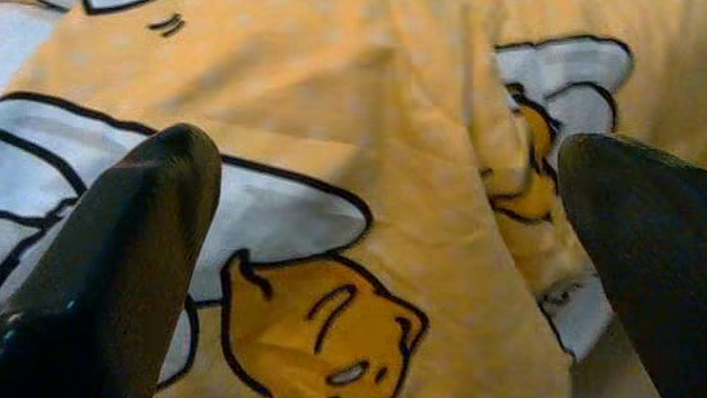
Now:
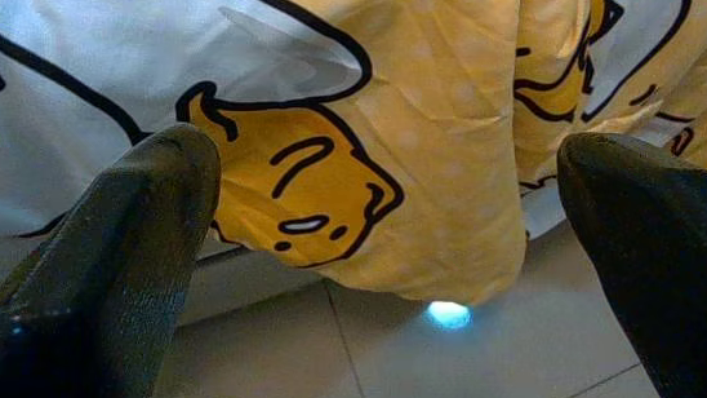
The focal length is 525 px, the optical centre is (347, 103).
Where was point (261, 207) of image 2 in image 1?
[307, 365]
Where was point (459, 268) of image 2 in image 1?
[502, 390]
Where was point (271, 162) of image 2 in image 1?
[307, 317]
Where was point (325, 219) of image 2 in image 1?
[366, 363]
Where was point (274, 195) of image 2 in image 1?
[316, 351]
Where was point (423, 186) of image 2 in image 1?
[443, 308]
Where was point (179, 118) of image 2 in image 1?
[224, 284]
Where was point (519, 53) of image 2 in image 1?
[484, 174]
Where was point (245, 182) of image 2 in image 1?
[288, 343]
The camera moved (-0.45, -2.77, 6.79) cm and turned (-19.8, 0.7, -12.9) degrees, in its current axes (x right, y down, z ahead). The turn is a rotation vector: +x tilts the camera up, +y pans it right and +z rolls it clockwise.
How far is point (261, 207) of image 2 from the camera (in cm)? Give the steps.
Same point in image 1: (307, 365)
Lens distortion: small
Without the rotation = (307, 365) rotated by (19.8, -0.7, 12.9) degrees = (272, 152)
Disparity in y = 152 - 207 = -55 px
Pixels from centre = 152 - 103 = 49 px
Depth = (focal length · move down - pixels from centre · move ahead) / disparity = (525 · (-2.77) - 49 · 6.79) / (-55) = (-1454.25 - 332.71) / (-55) = -1786.96 / (-55) = 32.5 cm
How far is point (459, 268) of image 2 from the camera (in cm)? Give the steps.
Same point in image 1: (502, 390)
Lens distortion: small
Without the rotation = (502, 390) rotated by (19.8, -0.7, 12.9) degrees = (436, 208)
Disparity in y = 208 - 268 = -60 px
Pixels from centre = 208 - 103 = 105 px
Depth = (focal length · move down - pixels from centre · move ahead) / disparity = (525 · (-2.77) - 105 · 6.79) / (-60) = (-1454.25 - 712.95) / (-60) = -2167.2 / (-60) = 36.1 cm
